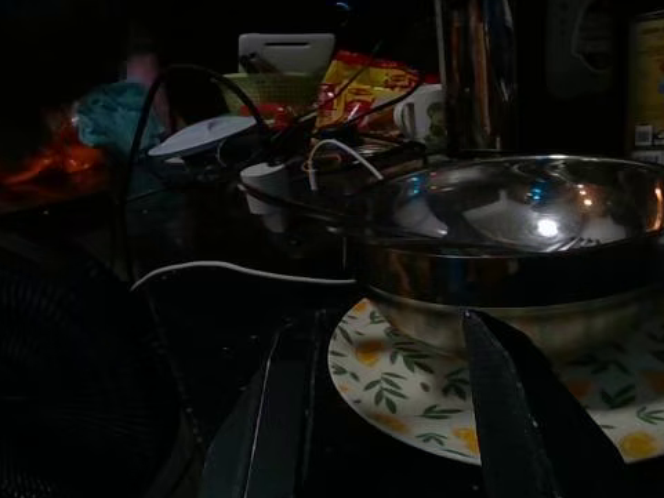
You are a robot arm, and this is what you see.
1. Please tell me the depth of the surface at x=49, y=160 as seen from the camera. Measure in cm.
Estimated at 99.0 cm.
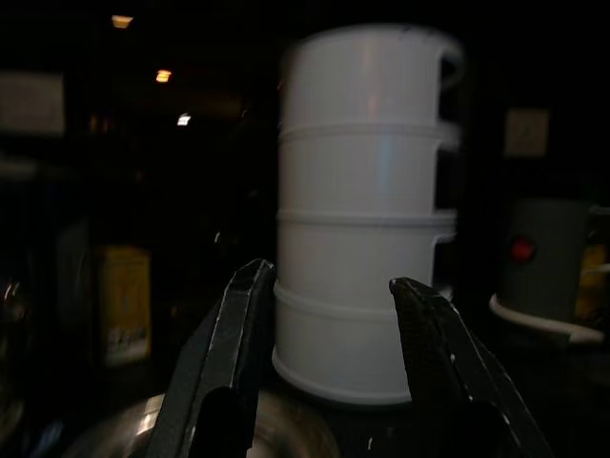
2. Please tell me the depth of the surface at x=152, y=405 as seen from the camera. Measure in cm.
Estimated at 29.4 cm.
